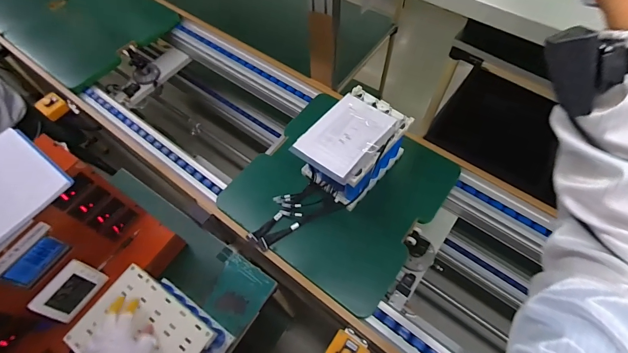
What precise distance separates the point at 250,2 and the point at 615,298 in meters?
2.200

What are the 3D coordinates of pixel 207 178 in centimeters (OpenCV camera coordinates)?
(-30.9, 0.7, 95.5)

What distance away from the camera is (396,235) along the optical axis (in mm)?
809

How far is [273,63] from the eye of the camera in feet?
3.752

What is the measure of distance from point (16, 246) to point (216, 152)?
1308mm

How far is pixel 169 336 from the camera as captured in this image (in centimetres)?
61.2

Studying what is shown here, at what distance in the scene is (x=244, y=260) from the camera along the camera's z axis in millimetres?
845

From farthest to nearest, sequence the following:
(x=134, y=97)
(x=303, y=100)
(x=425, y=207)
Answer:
(x=134, y=97), (x=303, y=100), (x=425, y=207)

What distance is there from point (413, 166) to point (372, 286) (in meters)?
0.361

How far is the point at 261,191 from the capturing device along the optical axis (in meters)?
0.882

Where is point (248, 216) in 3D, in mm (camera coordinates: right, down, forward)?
(-170, 103, 855)

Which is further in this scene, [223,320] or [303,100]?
[303,100]

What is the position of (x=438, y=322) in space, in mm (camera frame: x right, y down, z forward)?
(517, 608, 1368)

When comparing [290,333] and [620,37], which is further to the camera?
[290,333]

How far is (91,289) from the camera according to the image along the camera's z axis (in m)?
0.715

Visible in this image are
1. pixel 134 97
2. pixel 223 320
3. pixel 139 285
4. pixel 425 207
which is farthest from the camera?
pixel 134 97

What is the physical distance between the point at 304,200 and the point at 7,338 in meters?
0.668

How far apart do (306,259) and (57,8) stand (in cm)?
143.4

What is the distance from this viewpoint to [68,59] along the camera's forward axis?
4.618 feet

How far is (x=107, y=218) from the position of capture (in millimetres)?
734

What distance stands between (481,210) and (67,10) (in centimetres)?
172.3

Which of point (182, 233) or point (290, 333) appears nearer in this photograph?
point (182, 233)

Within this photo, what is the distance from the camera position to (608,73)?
26.2 cm
